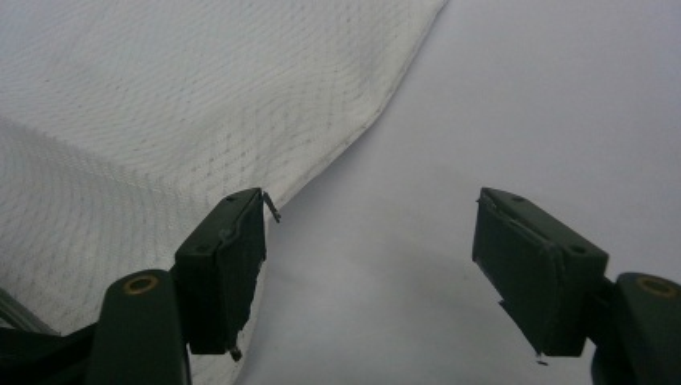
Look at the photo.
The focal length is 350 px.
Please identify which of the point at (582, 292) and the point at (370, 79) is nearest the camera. the point at (582, 292)
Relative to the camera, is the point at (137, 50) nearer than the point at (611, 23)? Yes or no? no
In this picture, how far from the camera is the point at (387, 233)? 15.2 cm
